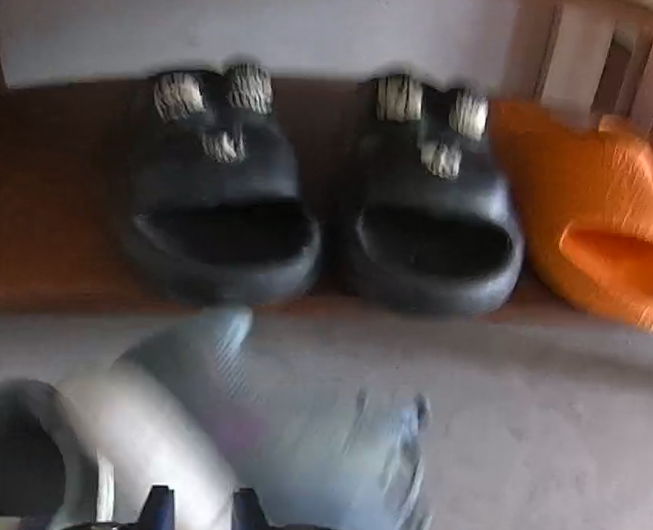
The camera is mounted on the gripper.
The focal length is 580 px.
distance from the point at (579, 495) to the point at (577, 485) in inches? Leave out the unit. 0.3
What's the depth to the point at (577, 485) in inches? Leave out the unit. 14.3
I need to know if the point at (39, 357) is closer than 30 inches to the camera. Yep.
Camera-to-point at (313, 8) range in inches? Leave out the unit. 19.9
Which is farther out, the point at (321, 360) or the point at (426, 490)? point at (321, 360)
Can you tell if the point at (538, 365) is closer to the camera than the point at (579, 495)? Nope.
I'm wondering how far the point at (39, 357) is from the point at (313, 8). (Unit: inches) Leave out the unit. 15.3
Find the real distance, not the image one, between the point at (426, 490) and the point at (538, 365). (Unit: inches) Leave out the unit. 6.0
